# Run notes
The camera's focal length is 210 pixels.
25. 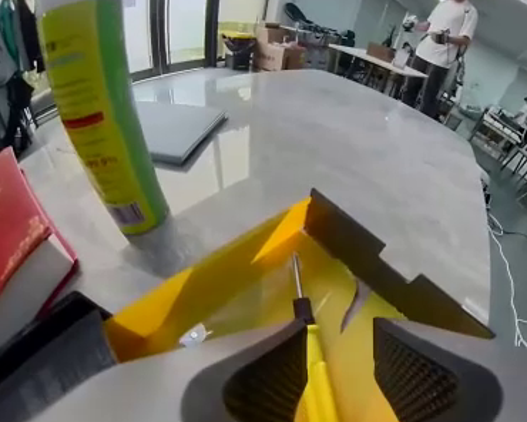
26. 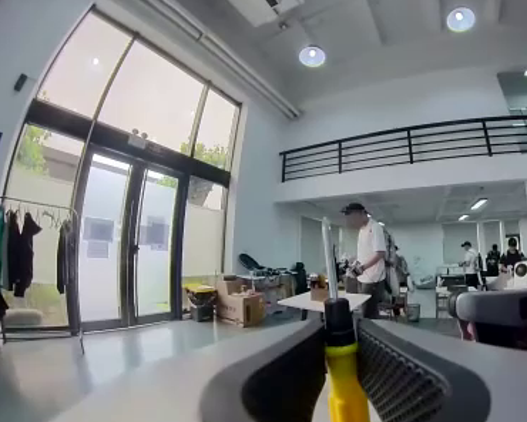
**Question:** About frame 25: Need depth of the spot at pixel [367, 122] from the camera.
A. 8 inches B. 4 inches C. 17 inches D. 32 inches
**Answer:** C

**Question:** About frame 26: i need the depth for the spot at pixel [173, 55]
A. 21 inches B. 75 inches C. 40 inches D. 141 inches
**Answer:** D

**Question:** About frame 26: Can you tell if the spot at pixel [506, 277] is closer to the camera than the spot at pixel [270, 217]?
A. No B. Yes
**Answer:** B

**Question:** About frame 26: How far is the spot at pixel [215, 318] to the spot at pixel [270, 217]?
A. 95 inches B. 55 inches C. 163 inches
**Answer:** A

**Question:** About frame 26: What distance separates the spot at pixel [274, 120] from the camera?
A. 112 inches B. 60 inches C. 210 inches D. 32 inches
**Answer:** C

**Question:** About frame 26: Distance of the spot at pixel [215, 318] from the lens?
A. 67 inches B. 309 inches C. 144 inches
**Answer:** C

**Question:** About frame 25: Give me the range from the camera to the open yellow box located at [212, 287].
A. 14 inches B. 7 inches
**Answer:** B

